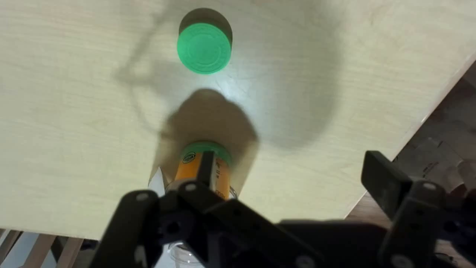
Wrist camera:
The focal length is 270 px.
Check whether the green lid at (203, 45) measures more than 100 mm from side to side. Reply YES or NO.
NO.
